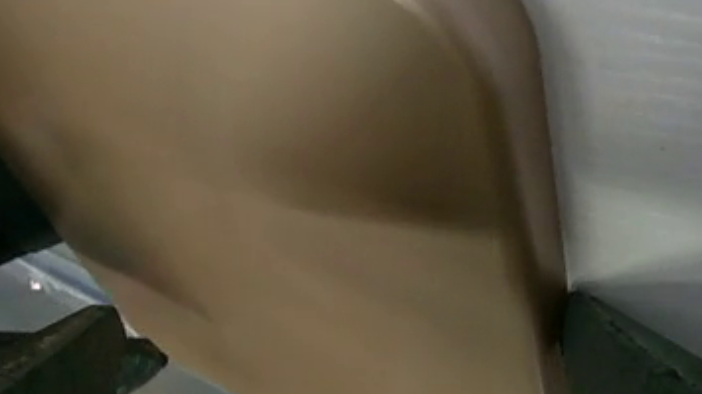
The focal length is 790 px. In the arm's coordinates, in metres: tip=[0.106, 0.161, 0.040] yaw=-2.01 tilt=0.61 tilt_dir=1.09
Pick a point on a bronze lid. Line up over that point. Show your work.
Bronze lid: pixel (267, 191)
Where the gripper would land: (373, 279)
Offset right in the picture ≈ -0.024 m
Offset up in the picture ≈ 0.013 m
Picture right, in the arm's axes = (cos(yaw), sin(yaw)) = (cos(-2.01), sin(-2.01)) = (-0.425, -0.905)
Picture up, in the arm's axes = (-sin(yaw), cos(yaw)) = (0.905, -0.425)
Move = offset right · picture right + offset up · picture up = -0.024 · (-0.425, -0.905) + 0.013 · (0.905, -0.425) = (0.022, 0.016) m
New position = tip + move = (0.106, 0.161) + (0.022, 0.016) = (0.128, 0.177) m
Length of the move = √(0.022² + 0.016²) = 0.027 m
Lined up before the move (within 0.02 m)? 0.027 ≥ 0.02, so no
